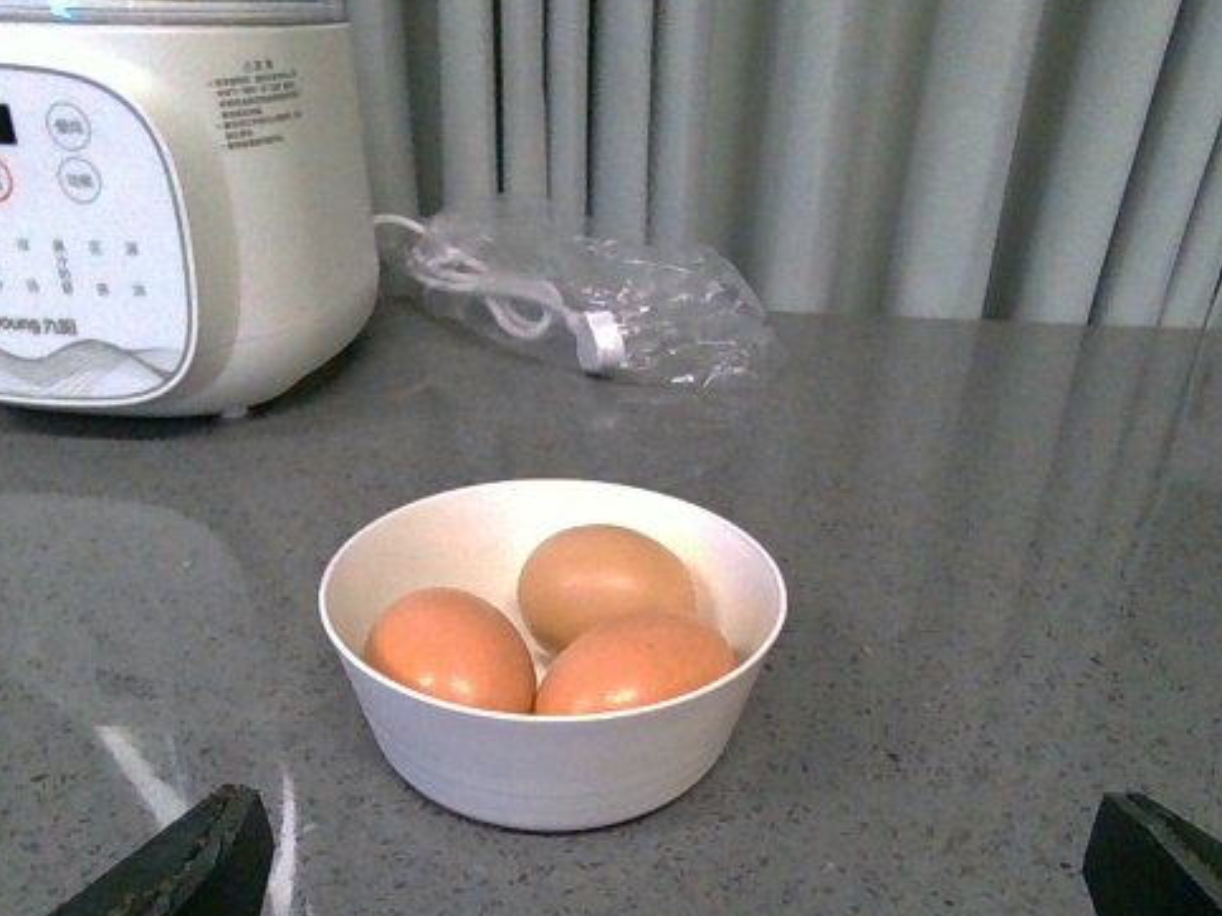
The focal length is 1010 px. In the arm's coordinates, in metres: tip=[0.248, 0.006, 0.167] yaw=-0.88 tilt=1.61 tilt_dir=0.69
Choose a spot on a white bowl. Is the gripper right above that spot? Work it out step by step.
White bowl: at (512, 770)
Going straight down, the gripper lands: below the picture
Offset right in the picture ≈ -0.023 m
Offset up in the picture ≈ 0.102 m
Picture right, in the arm's axes = (cos(yaw), sin(yaw)) = (cos(-0.88), sin(-0.88)) = (0.637, -0.771)
Picture up, in the arm's axes = (-sin(yaw), cos(yaw)) = (0.771, 0.637)
Move = offset right · picture right + offset up · picture up = -0.023 · (0.637, -0.771) + 0.102 · (0.771, 0.637) = (0.064, 0.083) m
New position = tip + move = (0.248, 0.006) + (0.064, 0.083) = (0.312, 0.089) m
Distance to move = √(0.064² + 0.083²) = 0.105 m
Lined up (within 0.02 m)? 0.105 ≥ 0.02, so no
